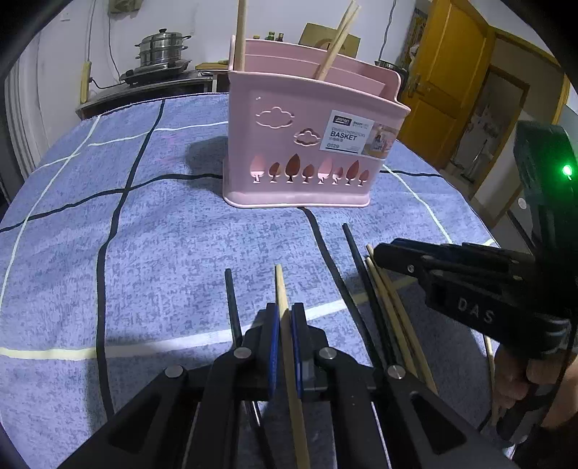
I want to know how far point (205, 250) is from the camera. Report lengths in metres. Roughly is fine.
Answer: Point (205, 250) sits about 0.14 m away.
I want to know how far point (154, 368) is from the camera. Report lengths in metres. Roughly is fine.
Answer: Point (154, 368) sits about 0.09 m away.
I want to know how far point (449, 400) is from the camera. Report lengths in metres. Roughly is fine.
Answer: Point (449, 400) sits about 0.10 m away.
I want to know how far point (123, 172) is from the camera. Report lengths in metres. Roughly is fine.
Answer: Point (123, 172) sits about 0.18 m away.
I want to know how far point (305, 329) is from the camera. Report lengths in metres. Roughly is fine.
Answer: Point (305, 329) sits about 0.10 m away.
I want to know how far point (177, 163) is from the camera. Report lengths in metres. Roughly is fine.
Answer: Point (177, 163) sits about 0.20 m away.
